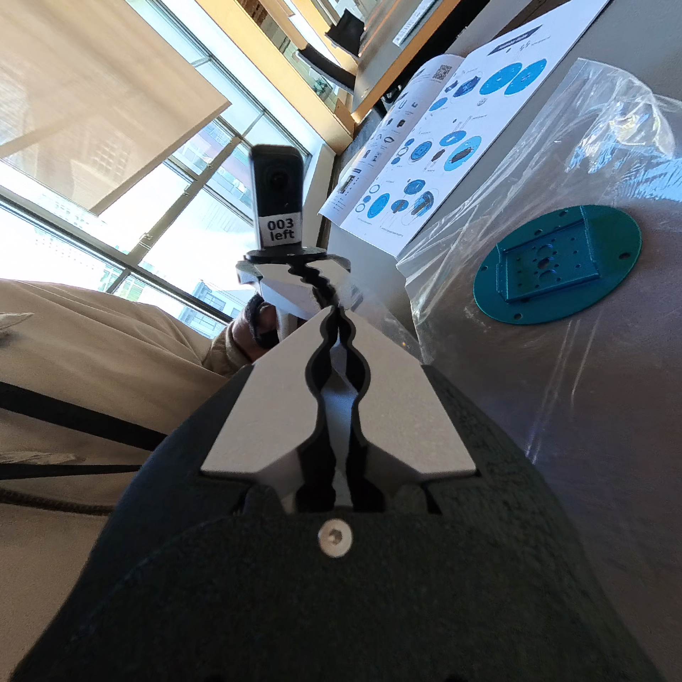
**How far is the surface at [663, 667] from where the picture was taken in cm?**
8 cm.

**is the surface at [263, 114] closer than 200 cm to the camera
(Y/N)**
N.

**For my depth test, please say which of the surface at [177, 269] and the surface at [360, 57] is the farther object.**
The surface at [177, 269].

